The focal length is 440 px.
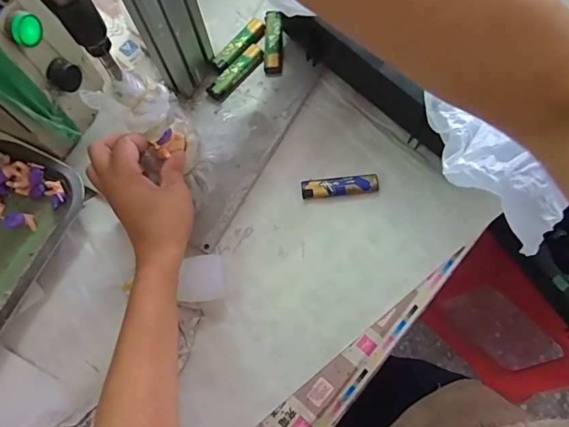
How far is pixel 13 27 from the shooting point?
1.229 ft

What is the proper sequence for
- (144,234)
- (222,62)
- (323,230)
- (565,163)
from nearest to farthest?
(565,163), (144,234), (323,230), (222,62)

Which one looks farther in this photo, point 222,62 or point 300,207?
point 222,62

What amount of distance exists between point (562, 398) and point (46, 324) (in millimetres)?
1095

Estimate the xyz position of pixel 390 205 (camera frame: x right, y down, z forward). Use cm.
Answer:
(11.1, -0.8, 46.3)

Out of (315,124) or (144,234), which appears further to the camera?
(315,124)

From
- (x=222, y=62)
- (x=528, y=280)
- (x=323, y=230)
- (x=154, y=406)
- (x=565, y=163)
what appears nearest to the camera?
(x=565, y=163)

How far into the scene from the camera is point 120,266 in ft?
1.52

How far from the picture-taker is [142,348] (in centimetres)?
33.6

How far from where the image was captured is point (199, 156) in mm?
453

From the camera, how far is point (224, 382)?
1.354ft

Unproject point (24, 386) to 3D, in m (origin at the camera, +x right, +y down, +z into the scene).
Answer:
(-0.252, 0.168, 0.418)

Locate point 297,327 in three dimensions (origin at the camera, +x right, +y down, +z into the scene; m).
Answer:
(0.013, 0.112, 0.429)

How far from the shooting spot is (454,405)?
1.510 ft

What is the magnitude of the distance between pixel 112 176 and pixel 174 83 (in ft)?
0.51

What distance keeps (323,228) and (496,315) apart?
79.8 cm

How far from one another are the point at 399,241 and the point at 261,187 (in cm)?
15.5

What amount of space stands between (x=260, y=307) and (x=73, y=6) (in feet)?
0.97

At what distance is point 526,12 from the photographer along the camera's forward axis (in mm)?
209

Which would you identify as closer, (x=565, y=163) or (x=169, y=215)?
(x=565, y=163)

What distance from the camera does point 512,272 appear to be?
2.152ft

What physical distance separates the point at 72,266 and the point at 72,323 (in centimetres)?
6.0

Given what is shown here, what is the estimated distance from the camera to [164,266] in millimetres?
366
